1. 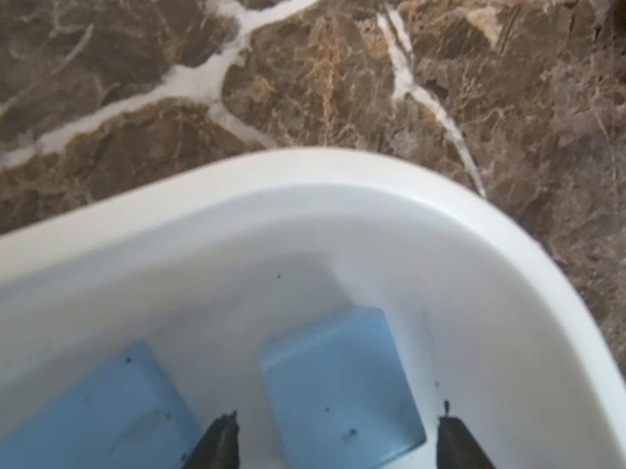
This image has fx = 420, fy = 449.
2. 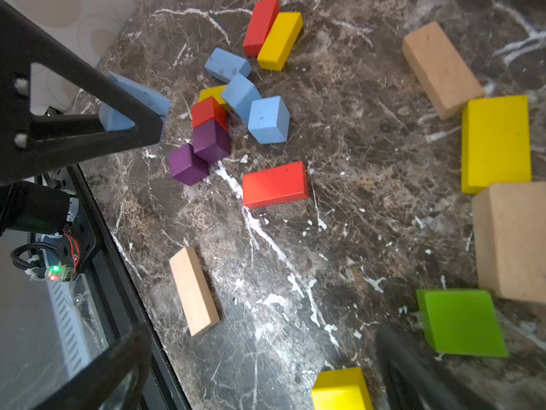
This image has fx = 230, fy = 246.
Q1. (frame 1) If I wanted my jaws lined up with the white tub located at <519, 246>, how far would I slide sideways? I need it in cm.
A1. right 2.9

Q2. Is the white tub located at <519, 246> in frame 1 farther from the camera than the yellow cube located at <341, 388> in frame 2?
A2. No

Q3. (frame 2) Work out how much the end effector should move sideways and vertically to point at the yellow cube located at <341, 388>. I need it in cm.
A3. right 4.7, down 6.7

